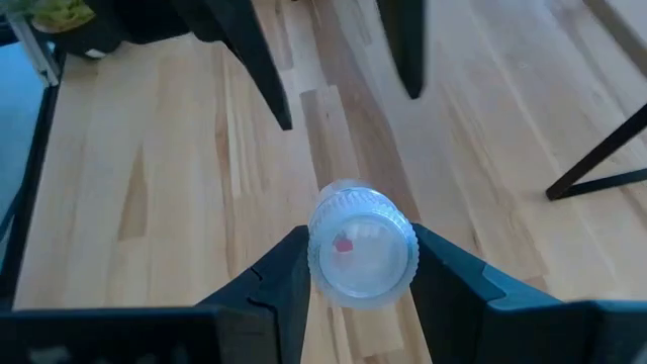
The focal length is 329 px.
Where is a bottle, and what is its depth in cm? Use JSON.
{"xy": [360, 256], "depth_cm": 9.0}
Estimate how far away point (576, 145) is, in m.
0.312
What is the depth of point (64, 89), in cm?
42.8
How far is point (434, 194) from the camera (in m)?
0.310
